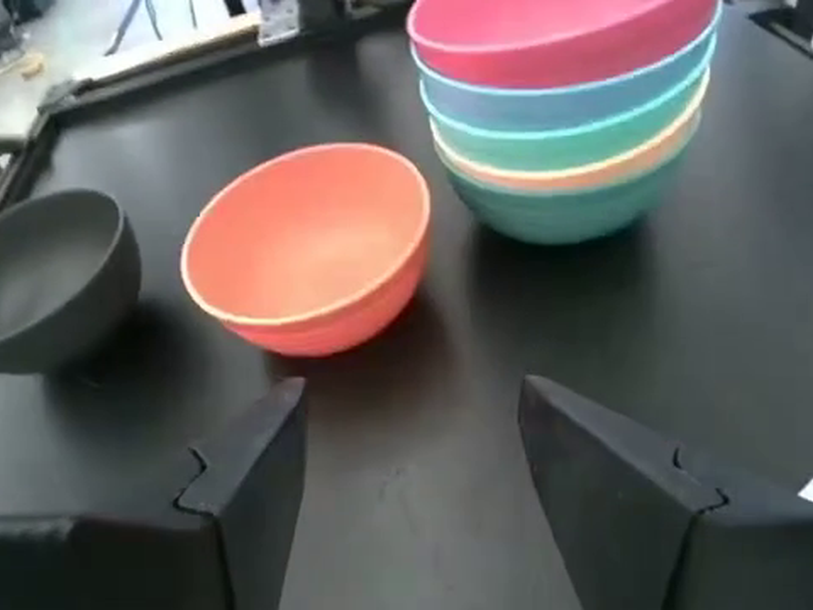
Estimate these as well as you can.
If the gripper stays where it is, which is closer to its fingertips, the black bowl at 29,293 or the red bowl at 571,51? Return JSON.
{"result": "red bowl"}
Should the robot shift its gripper right or left to close the space between the gripper and the cyan bowl at 481,107? Return JSON.
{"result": "right"}
Gripper should back off from the cyan bowl at 481,107. Down or up in the image? Return JSON.
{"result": "down"}
Which way does the green bowl at 559,217 need to move, left or right, to be horizontally centred in the photo? Return JSON.
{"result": "left"}
